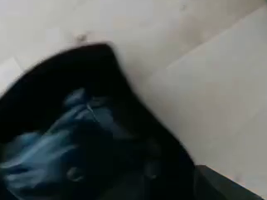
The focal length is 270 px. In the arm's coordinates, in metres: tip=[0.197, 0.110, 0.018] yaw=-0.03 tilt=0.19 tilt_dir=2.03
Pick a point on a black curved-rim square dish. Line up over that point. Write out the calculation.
Black curved-rim square dish: pixel (32, 167)
Spot straight below the gripper: (166, 161)
Gap right in the picture ~ -0.067 m
Gap up in the picture ~ -0.005 m
Picture right, in the arm's axes = (cos(yaw), sin(yaw)) = (cos(-0.03), sin(-0.03)) = (1.000, -0.030)
Picture up, in the arm's axes = (-sin(yaw), cos(yaw)) = (0.030, 1.000)
Move = gap right * picture right + gap up * picture up = -0.067 * (1.000, -0.030) + (-0.005) * (0.030, 1.000) = (-0.067, -0.003) m
New position = tip + move = (0.197, 0.110) + (-0.067, -0.003) = (0.130, 0.107) m
Distance to move = sqrt((-0.067)**2 + (-0.003)**2) = 0.067 m
Lined up to begin with (within 0.02 m)? 0.067 >= 0.02, so no
